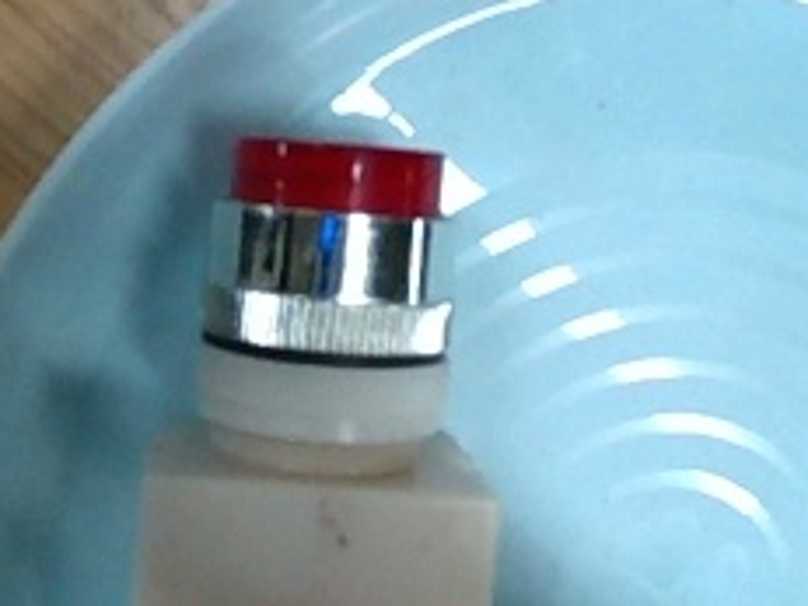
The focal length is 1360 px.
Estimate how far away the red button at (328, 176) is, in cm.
14.1
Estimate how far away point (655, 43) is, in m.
0.161
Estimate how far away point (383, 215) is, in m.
0.141
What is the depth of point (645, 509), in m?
0.170
